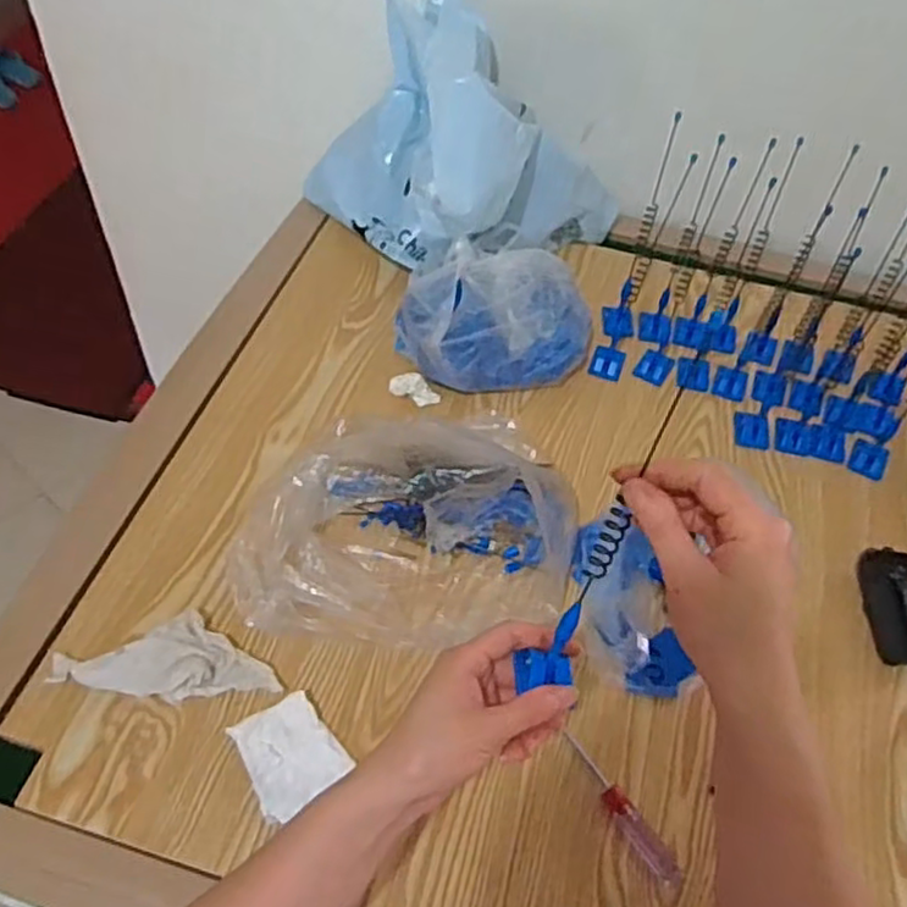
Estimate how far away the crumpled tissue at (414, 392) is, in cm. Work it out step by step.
Edges: (390, 378), (440, 401)
Real size ~ 5.6 cm
Apparent size = sqrt((440 - 390)**2 + (401 - 378)**2) = 55 px
Focal length ~ 800 px
Depth = focal length * real size / apparent size = 800 * 5.6 / 55 = 81.5 cm
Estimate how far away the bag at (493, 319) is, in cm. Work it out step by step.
Edges: (394, 318), (591, 318)
Real size ~ 20.4 cm
Apparent size = 591 - 394 = 197 px
Depth = focal length * real size / apparent size = 800 * 20.4 / 197 = 82.8 cm
